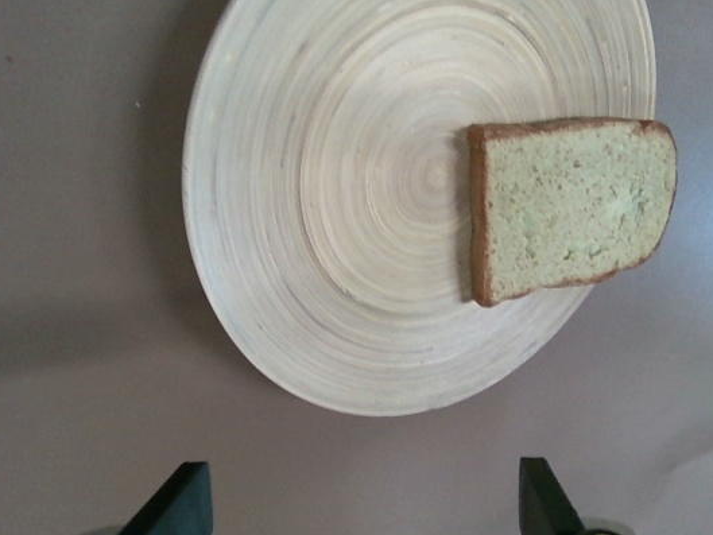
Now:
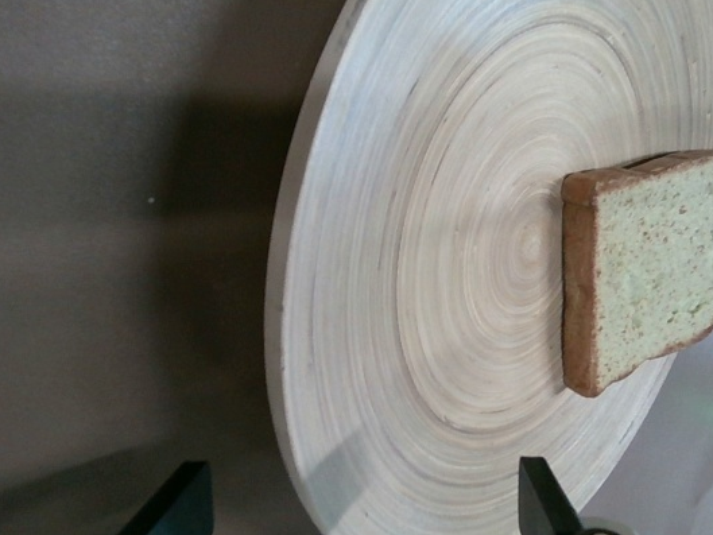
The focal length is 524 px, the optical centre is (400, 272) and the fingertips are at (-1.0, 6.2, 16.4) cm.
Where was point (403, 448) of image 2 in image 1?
[301, 297]
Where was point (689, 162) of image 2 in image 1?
[583, 124]
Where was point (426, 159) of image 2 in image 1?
[324, 97]
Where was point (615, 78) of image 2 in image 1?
[521, 50]
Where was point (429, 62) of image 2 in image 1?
[316, 30]
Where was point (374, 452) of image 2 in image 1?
[272, 290]
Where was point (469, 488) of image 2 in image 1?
[363, 348]
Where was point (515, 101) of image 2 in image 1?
[413, 62]
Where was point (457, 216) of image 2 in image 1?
[358, 142]
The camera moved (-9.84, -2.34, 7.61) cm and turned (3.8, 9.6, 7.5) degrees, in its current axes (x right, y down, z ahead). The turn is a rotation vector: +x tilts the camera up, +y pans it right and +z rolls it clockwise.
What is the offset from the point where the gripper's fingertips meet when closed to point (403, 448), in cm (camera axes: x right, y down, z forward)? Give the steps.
Match in image 1: (301, 297)
Lens distortion: small
Corrected for the turn = (301, 297) rotated by (-3.8, -9.6, -7.5) degrees = (212, 353)
Disparity in x = 212 − 403 = -191 px
Pixels from centre = 212 − 400 = -188 px
Depth = (focal length × move right − pixels from centre × move ahead) / disparity = (524 × (-9.84) − (-188) × 7.61) / (-191) = (-5156.16 − (-1430.68)) / (-191) = -3725.48 / (-191) = 19.5 cm
Right of the camera = (x − centre x) × depth / focal length = (403 − 400) × 19.5 / 524 = 0.1 cm
Down from the camera = (y − centre y) × depth / focal length = (448 − 272) × 19.5 / 524 = 6.5 cm
From the fingertips = (right, down, depth) − fingertips = (0.1, 6.5, 19.5) − (-1.0, 6.2, 16.4) = (1.1, 0.3, 3.1) cm
Would the fingertips close on that exact spot? no
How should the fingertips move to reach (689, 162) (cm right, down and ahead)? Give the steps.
Match in image 1: (583, 124)
Lens distortion: small
Corrected for the turn = (583, 124) rotated by (-3.8, -9.6, -7.5) degrees = (470, 150)
Disparity in x = 470 − 689 = -219 px
Pixels from centre = 470 − 400 = 70 px
Depth = (focal length × move right − pixels from centre × move ahead) / disparity = (524 × (-9.84) − 70 × 7.61) / (-219) = (-5156.16 − 532.7) / (-219) = -5688.86 / (-219) = 26.0 cm
Right of the camera ≈ 14.5 cm
Down from the camera ≈ -5.5 cm
From the fingertips = (right, down, depth) − fingertips = (14.5, -5.5, 26.0) − (-1.0, 6.2, 16.4) = (15.5, -11.7, 9.6) cm
Would the fingertips close on that exact spot? no
